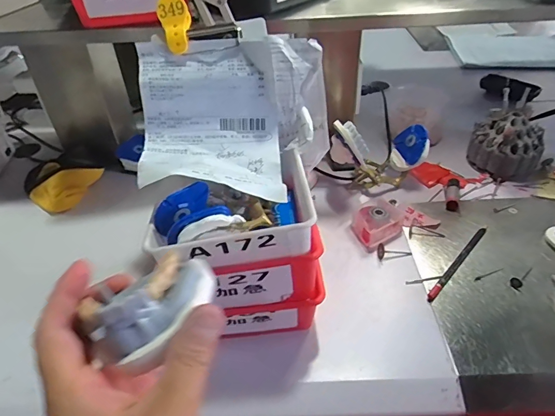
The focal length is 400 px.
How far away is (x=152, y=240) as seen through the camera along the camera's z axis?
365 mm

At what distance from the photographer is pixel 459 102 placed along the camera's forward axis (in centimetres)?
80.1

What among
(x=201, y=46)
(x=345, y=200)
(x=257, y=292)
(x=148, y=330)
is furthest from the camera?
(x=345, y=200)

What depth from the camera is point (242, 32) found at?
17.28 inches

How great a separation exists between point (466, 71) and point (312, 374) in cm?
82.4

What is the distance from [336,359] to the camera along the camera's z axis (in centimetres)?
42.2

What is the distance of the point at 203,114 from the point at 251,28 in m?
0.107

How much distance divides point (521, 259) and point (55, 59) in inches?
27.84

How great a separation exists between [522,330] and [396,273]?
0.143 metres

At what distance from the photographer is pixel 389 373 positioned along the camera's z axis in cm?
41.1

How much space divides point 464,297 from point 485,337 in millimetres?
52

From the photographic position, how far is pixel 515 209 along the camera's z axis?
580 millimetres

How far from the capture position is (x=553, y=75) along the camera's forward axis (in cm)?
88.4

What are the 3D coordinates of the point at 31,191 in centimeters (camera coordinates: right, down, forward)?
(-38.7, -2.6, 63.5)

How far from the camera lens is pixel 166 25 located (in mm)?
435

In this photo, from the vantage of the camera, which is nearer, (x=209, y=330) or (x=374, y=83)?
(x=209, y=330)

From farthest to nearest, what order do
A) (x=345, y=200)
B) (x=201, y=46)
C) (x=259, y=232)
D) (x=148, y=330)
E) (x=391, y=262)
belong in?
(x=345, y=200), (x=391, y=262), (x=201, y=46), (x=259, y=232), (x=148, y=330)

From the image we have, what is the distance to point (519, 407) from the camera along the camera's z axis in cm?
38.1

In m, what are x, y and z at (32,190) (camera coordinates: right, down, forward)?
(-0.385, -0.028, 0.636)

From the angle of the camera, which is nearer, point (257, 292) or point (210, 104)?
point (257, 292)

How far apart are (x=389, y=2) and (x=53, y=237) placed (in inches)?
23.35

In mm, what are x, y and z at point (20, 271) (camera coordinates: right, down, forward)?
(-347, 86, 547)
